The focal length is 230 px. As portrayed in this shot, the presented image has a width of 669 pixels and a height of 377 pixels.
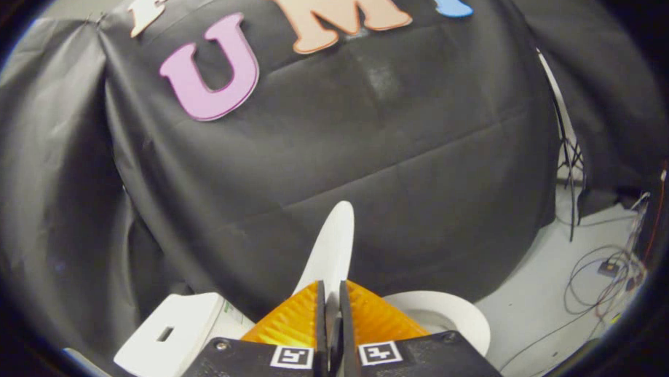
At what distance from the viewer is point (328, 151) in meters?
0.57

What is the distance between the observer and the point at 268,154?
22.58 inches

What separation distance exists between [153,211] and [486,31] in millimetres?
1192

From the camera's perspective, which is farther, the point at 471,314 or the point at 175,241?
the point at 175,241

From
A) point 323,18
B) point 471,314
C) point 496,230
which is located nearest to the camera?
point 471,314

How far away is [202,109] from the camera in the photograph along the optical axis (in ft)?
1.83

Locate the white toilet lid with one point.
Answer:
[330, 249]

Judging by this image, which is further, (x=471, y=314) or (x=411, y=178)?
(x=411, y=178)

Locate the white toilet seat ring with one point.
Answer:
[453, 319]

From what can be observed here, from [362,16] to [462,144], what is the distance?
1.601ft

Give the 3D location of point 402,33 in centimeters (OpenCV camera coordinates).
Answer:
(18.6, -47.9, 47.9)

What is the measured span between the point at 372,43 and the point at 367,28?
6.0cm

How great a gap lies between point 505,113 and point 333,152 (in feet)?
1.74

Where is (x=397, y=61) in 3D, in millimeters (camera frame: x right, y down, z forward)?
(165, -372, 504)

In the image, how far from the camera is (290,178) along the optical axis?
1.917 ft

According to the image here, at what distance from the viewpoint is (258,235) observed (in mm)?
624

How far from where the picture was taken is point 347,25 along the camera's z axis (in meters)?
0.47

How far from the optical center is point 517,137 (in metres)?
0.53

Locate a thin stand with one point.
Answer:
[568, 158]

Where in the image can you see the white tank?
(174,337)

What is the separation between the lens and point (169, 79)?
0.54m
